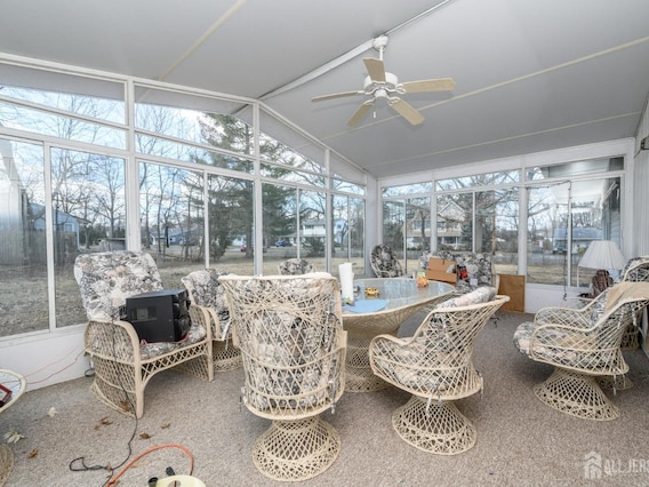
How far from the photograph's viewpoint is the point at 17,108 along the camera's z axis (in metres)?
2.76

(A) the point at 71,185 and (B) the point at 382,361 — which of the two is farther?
(A) the point at 71,185

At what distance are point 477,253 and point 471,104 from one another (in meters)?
2.50

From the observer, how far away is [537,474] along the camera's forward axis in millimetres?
1530

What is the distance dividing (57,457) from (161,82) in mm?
3585

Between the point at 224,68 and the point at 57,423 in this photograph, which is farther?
the point at 224,68

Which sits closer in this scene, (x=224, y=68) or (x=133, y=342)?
(x=133, y=342)

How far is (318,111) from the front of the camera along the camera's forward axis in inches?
166

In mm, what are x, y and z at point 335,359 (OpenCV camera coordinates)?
(65, 638, 1635)

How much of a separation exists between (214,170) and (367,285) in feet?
8.13

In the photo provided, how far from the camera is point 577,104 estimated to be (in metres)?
3.30

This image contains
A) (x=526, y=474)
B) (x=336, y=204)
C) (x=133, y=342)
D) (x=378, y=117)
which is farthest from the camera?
(x=336, y=204)

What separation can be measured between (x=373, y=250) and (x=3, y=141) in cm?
498

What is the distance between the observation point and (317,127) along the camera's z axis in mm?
4719

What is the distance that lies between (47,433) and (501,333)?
4.53 meters

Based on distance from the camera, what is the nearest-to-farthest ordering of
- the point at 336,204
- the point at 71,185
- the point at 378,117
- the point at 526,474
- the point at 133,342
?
the point at 526,474
the point at 133,342
the point at 71,185
the point at 378,117
the point at 336,204

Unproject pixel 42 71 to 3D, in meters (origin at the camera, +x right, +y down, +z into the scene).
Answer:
(-2.62, -1.61, 2.92)

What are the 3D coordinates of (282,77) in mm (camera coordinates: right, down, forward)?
(-492, -2009, 3625)

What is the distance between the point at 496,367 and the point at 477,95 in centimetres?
301

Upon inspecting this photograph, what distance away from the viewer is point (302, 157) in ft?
16.9

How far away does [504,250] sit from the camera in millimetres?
4975

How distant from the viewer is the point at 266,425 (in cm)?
210

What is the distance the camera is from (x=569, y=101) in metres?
3.26
